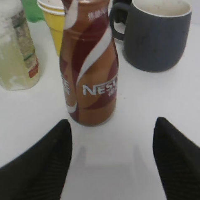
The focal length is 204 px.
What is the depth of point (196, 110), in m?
0.249
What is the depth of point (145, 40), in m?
0.262
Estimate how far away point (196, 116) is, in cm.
24.3
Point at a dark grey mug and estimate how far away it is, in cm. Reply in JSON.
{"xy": [156, 35], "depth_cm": 25.2}
